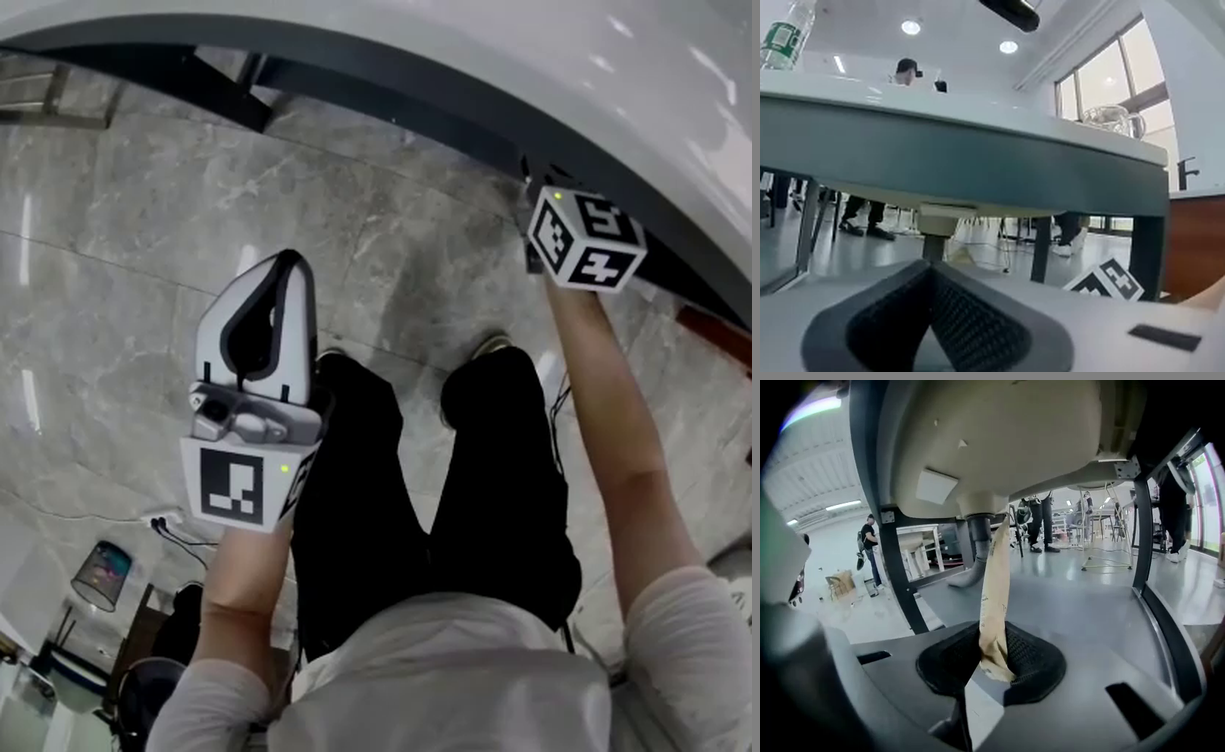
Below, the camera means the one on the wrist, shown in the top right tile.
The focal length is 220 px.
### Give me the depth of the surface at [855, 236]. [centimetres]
About 159.2 centimetres.

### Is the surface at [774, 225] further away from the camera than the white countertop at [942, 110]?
Yes.

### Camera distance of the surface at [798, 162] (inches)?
About 6.6 inches.

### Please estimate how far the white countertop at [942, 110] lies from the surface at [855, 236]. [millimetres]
About 1805 millimetres.

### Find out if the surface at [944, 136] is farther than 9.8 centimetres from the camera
Yes.

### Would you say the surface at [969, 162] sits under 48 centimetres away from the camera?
Yes.

